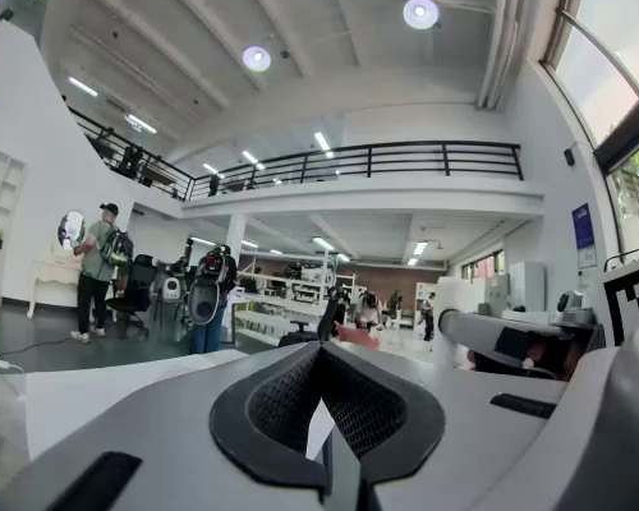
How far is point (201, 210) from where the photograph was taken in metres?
4.11

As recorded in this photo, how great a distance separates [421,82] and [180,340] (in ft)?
20.88

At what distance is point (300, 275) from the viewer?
3215mm

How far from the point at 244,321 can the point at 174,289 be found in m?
1.62

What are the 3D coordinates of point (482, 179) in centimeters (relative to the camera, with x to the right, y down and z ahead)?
(230.1, -104.7, 214.5)

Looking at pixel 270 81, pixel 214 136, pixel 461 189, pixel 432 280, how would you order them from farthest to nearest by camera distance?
pixel 432 280
pixel 214 136
pixel 270 81
pixel 461 189

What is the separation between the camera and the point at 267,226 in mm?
5043

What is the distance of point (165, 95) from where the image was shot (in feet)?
11.72

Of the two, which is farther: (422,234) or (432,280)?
(432,280)

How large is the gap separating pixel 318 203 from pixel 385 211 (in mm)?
1040

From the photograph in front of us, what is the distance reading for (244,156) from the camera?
6.51 metres

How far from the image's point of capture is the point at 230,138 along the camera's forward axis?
15.102ft

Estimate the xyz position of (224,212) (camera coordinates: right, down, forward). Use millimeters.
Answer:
(-2021, -903, 3785)

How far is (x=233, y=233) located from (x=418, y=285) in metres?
6.05

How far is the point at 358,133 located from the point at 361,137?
12.2cm

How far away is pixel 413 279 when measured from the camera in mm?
6439

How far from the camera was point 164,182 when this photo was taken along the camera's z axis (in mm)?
4161

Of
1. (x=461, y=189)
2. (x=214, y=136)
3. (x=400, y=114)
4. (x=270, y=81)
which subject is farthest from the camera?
(x=214, y=136)

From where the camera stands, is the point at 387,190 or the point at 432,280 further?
the point at 432,280

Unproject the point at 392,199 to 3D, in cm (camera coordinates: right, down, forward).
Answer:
(106.1, -79.6, 262.8)

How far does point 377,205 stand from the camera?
2697mm

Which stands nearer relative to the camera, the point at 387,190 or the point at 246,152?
the point at 387,190

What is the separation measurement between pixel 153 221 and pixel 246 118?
3877mm
